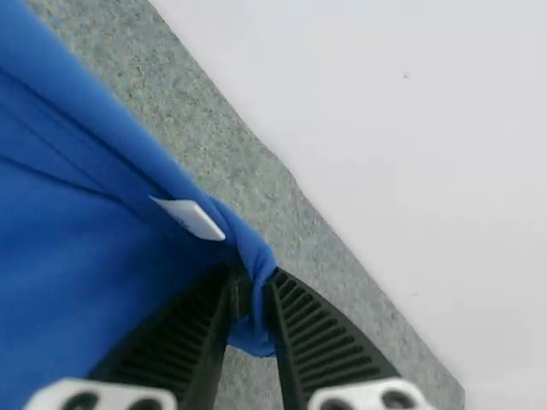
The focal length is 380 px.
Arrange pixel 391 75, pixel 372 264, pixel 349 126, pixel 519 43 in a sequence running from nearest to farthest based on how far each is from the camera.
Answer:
pixel 519 43
pixel 391 75
pixel 349 126
pixel 372 264

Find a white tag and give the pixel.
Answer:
(192, 219)

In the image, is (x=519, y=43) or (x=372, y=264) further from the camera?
(x=372, y=264)

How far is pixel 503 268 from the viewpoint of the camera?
34.9 centimetres

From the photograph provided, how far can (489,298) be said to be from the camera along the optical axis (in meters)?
0.38

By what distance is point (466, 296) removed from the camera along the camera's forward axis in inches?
15.29

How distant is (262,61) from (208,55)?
44mm

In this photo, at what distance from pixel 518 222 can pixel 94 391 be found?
1.093 ft

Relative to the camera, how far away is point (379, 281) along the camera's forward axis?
0.42 metres

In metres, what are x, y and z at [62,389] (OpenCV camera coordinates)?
(-0.040, 0.034, 0.071)

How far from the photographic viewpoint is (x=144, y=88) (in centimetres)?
26.1

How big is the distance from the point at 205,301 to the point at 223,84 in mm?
248

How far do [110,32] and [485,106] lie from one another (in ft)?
0.84

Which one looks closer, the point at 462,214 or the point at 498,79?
the point at 498,79

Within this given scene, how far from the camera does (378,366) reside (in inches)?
3.34

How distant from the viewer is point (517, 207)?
30.6 centimetres

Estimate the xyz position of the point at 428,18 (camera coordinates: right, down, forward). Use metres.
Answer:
(0.093, -0.118, 0.245)

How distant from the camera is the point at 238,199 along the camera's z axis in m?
0.30
